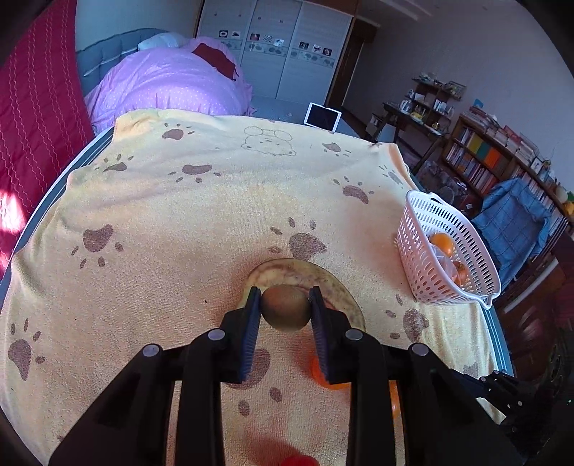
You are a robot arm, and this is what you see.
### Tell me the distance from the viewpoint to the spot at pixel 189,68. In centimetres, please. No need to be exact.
About 81 cm.

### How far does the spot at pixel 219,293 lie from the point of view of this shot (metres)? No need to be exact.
About 0.18 m.

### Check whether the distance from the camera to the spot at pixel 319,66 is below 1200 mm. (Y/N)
N.

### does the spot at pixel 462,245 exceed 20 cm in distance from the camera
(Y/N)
Y.

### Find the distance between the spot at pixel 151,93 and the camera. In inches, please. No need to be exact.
About 27 in.

